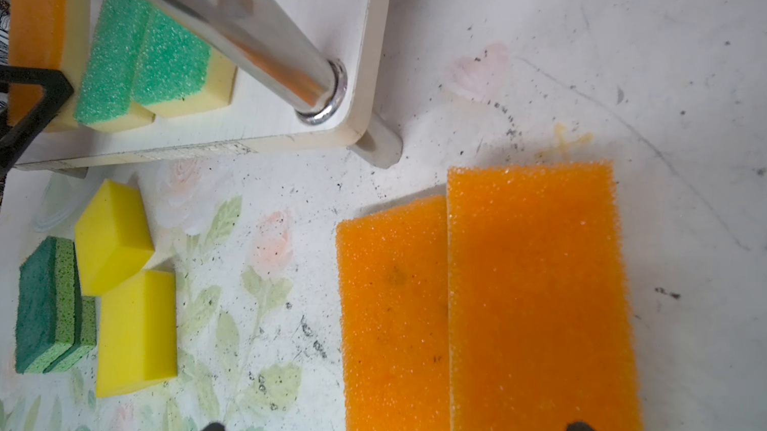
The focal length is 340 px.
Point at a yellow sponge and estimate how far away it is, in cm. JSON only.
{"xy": [115, 249], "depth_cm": 30.7}
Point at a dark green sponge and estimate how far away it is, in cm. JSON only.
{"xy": [47, 319], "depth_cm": 32.8}
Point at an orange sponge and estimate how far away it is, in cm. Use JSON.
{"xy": [389, 245], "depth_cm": 18.1}
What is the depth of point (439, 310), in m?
0.162
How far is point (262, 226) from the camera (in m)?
0.261
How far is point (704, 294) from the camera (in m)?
0.134
